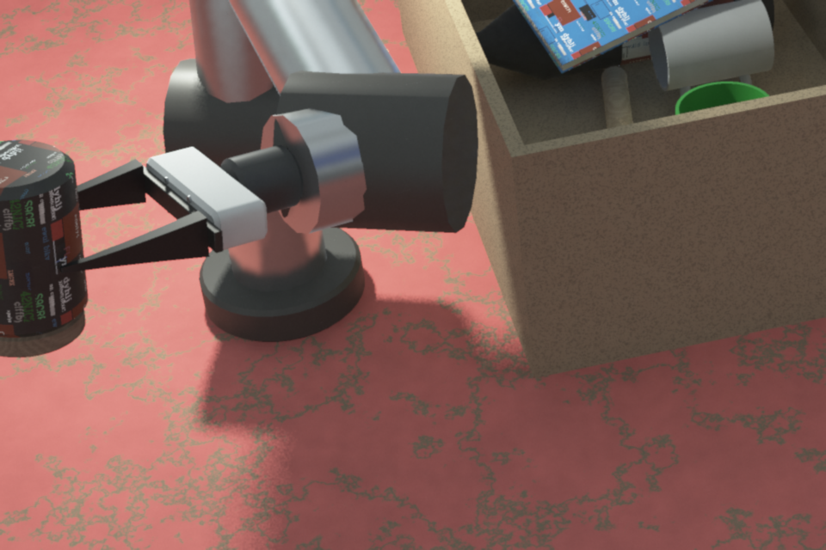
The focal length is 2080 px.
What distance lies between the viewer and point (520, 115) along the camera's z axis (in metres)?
2.037

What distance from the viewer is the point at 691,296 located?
1699 mm

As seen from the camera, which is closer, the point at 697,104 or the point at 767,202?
the point at 767,202

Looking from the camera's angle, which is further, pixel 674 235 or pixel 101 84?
pixel 101 84

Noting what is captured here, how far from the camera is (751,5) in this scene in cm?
196.7

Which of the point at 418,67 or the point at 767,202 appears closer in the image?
the point at 767,202

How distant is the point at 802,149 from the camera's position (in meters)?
1.634

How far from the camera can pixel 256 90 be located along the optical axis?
66.48 inches

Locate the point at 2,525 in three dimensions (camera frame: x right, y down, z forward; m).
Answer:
(-0.325, 0.199, 1.646)

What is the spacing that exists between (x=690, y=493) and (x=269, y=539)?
324 millimetres

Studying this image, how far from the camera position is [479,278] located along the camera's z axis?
1836mm

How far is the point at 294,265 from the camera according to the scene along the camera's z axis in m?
1.786

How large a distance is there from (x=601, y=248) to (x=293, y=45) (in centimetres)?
32.3

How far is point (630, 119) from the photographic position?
6.467 feet

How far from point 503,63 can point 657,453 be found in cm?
55.9

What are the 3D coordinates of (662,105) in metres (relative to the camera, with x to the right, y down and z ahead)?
(0.243, -0.165, 2.023)

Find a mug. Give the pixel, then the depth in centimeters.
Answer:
[712, 45], 195.2 centimeters

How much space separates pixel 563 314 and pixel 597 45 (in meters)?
0.353
